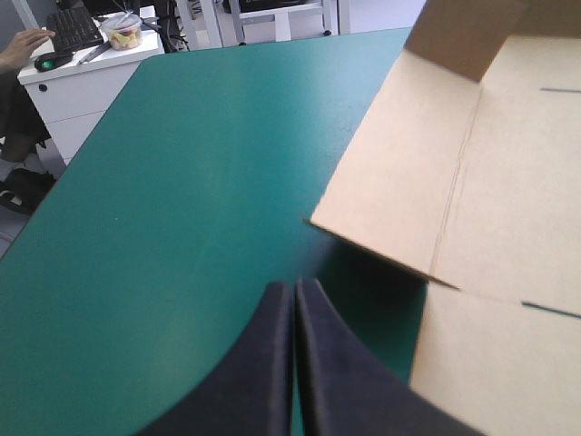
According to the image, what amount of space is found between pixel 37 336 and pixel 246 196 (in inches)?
8.05

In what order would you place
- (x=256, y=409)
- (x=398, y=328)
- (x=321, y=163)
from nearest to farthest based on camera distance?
(x=256, y=409) < (x=398, y=328) < (x=321, y=163)

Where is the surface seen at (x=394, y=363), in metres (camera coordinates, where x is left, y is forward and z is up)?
(-0.067, 0.283, -0.105)

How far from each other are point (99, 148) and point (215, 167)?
0.165 meters

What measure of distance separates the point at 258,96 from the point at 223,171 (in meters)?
0.169

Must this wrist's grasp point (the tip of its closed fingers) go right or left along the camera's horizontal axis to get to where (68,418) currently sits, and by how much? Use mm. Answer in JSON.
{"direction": "left", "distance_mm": 138}

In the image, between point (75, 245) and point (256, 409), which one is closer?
point (256, 409)

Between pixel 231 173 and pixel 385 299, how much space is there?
21.9cm

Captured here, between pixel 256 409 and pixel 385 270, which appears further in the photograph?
pixel 385 270

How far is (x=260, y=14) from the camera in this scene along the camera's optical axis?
2.213 m

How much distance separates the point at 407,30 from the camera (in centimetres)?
71.7

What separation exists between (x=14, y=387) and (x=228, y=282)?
15.8cm

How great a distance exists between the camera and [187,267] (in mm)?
371

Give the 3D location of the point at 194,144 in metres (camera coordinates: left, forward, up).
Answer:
(0.108, 0.526, 0.060)

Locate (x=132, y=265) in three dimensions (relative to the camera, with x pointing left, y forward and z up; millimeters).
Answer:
(130, 381, -59)

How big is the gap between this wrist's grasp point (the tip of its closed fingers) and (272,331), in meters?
0.031

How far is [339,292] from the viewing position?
1.088 feet

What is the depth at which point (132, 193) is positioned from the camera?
46.3 centimetres

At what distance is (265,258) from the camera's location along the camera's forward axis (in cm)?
36.8

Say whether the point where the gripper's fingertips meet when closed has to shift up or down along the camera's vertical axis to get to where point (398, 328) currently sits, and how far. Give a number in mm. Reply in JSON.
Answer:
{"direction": "down", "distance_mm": 57}

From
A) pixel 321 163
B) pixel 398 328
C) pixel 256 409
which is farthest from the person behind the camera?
pixel 321 163

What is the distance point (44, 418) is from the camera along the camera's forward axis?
28.6 centimetres

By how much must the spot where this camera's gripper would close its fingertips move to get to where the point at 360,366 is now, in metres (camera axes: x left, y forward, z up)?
(-0.011, -0.043, 0.002)

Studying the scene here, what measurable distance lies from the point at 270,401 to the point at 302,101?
1.748 feet

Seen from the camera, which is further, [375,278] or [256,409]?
[375,278]

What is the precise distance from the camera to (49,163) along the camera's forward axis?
5.990 ft

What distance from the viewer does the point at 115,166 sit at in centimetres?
50.8
